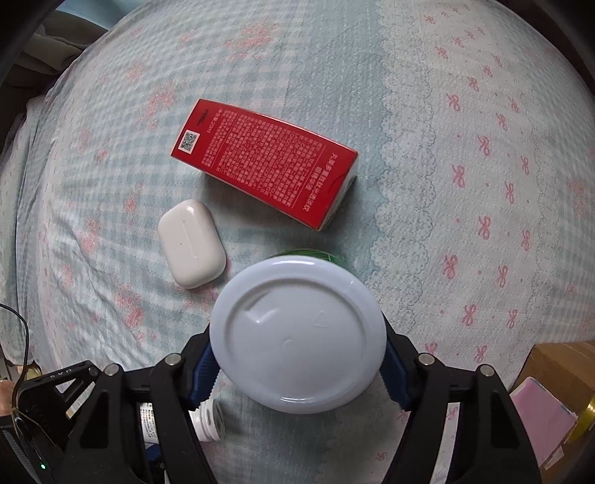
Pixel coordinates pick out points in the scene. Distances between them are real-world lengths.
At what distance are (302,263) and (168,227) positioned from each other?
0.11m

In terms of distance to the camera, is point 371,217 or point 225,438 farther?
point 225,438

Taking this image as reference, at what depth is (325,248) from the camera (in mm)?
138

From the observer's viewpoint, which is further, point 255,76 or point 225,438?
point 225,438

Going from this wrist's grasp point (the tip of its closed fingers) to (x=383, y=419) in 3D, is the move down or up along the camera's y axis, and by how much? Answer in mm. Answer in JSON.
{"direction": "down", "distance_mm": 95}

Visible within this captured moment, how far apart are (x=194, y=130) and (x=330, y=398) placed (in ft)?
0.50

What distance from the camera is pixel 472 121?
109 millimetres

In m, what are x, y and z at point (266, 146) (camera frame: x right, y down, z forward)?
(-0.015, -0.052, 0.100)

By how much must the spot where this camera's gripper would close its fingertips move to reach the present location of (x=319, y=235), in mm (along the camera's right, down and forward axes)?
(12, -48, 9)

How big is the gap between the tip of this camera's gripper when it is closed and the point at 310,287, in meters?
0.06

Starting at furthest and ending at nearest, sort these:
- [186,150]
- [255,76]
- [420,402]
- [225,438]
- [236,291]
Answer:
[225,438]
[255,76]
[186,150]
[236,291]
[420,402]

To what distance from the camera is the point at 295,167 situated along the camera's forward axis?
9.9 centimetres

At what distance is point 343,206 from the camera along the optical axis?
0.441ft

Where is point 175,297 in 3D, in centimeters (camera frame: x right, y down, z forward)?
(-9.6, 3.4, 15.9)

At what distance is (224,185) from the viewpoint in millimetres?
148

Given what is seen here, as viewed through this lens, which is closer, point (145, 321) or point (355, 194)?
point (355, 194)

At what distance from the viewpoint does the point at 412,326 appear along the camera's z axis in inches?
5.16

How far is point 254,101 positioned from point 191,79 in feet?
0.26

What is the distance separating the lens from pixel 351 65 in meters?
0.12

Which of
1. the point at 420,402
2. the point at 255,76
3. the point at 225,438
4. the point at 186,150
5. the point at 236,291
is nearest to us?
the point at 420,402

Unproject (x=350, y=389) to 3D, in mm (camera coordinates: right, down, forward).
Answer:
(21, 53, 77)

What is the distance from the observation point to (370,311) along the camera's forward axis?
0.07 meters

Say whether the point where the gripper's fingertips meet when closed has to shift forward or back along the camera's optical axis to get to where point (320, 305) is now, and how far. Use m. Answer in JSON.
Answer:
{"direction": "back", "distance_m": 0.052}

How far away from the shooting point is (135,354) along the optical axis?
0.17m

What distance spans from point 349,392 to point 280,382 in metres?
0.03

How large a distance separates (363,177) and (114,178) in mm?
226

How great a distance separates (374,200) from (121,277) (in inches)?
8.74
